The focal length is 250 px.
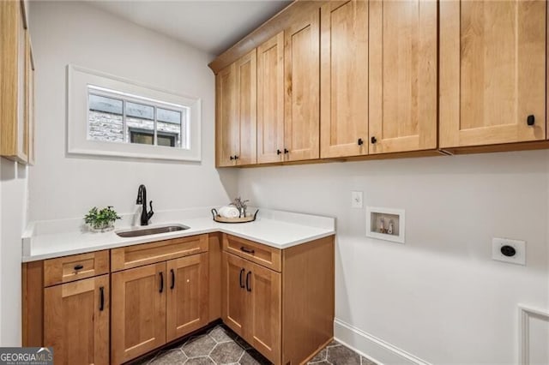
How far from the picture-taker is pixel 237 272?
1.89 m

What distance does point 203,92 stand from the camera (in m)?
2.57

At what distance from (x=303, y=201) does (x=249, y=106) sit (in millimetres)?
973

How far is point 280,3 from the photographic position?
190 centimetres

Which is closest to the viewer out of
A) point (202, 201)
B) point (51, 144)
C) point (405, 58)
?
point (405, 58)

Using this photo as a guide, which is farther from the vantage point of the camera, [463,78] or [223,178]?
[223,178]

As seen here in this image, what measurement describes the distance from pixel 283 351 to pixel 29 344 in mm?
1379

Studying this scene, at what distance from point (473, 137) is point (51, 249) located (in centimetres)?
221

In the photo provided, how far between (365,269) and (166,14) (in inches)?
100

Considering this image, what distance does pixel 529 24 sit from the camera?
3.03 feet

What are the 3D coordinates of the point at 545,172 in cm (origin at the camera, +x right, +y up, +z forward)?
(122, 4, 110)

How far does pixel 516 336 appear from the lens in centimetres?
118

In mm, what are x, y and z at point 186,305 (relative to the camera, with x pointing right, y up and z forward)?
(-670, -938, 1876)

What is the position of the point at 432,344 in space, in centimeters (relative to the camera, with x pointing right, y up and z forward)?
(93, -95, 145)

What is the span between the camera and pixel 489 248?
1.25 meters

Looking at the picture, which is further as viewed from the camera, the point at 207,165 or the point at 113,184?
the point at 207,165

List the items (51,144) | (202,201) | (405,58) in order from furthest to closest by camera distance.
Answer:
(202,201) > (51,144) > (405,58)

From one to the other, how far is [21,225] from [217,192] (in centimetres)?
159

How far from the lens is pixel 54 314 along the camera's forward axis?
4.49 feet

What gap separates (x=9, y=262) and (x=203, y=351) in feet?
4.32

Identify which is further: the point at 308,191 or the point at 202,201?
the point at 202,201

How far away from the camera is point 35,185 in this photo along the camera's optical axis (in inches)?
67.5

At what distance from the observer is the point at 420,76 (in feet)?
3.92
